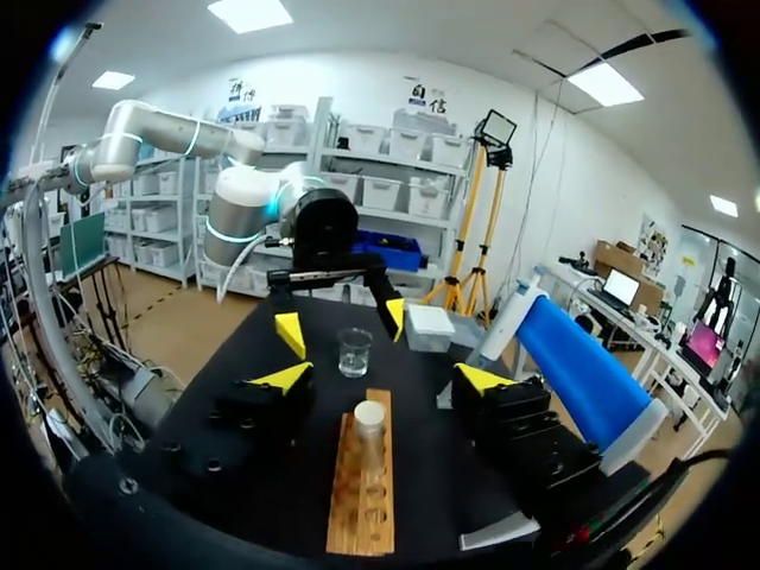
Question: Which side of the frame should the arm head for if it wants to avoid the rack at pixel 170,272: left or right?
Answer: Right.

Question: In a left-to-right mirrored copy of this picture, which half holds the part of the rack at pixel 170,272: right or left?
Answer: Right.

